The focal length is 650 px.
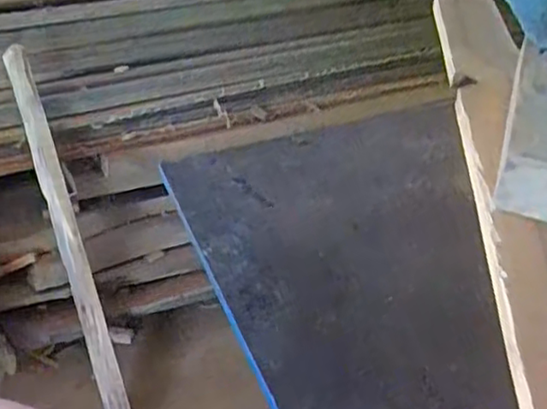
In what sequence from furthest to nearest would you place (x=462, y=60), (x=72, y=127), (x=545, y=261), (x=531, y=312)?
(x=72, y=127), (x=462, y=60), (x=545, y=261), (x=531, y=312)

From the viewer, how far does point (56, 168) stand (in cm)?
118.0

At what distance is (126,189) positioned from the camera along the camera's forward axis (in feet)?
4.20

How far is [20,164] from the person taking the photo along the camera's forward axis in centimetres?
119.8

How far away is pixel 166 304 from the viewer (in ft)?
3.93

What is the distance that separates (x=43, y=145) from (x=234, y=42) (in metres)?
0.43

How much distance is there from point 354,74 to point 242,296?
1.03 metres

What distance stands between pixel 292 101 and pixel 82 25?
426mm

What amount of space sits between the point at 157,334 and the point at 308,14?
2.232 ft

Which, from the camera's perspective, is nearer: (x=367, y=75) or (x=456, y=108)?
(x=456, y=108)

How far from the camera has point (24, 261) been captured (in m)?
1.19

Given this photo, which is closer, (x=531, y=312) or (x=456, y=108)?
(x=531, y=312)

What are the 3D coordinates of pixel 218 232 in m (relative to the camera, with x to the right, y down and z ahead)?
(-0.034, 0.017, 0.399)

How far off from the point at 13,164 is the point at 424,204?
3.191ft

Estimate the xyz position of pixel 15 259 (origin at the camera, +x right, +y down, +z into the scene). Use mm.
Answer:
(-478, 102, 1188)

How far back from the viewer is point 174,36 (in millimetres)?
1323

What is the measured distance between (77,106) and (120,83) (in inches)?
3.92

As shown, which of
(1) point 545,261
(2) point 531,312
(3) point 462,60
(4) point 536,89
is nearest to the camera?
(2) point 531,312

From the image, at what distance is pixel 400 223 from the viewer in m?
0.40

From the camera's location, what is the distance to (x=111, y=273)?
1203mm

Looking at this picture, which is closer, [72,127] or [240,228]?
[240,228]

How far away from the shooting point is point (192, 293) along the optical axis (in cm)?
120.3

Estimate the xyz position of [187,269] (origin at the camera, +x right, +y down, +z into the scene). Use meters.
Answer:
(-0.166, 0.126, 1.241)
